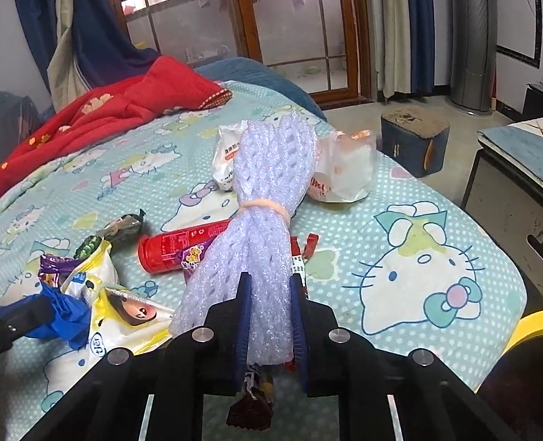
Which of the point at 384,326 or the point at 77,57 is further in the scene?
the point at 77,57

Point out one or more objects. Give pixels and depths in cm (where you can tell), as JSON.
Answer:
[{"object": "low table", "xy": [542, 171]}, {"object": "red tube", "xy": [158, 251], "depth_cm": 18.8}, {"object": "small stool", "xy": [414, 140], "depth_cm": 101.3}, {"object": "red blanket", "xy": [93, 121], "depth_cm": 46.0}, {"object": "glove", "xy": [65, 315], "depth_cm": 14.3}]

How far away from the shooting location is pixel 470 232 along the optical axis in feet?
0.599

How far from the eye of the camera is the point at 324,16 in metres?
1.538

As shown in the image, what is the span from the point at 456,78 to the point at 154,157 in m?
2.272

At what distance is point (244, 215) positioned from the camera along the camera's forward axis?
14.5 cm

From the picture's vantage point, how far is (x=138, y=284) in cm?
19.4

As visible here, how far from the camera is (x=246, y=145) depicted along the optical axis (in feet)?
0.564

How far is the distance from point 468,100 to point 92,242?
238.3 cm

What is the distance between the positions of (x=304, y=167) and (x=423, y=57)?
205.9cm

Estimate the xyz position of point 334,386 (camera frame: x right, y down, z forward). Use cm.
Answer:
(1.7, 4.5, 6.4)

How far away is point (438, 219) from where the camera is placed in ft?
0.652

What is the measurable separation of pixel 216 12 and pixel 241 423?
6.272 ft

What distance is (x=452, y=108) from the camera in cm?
168.8

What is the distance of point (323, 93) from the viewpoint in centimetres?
188.5

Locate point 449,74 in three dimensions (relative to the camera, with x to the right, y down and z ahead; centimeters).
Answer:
(151.2, -122.3, 172.9)

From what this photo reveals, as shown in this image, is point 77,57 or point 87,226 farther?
point 77,57
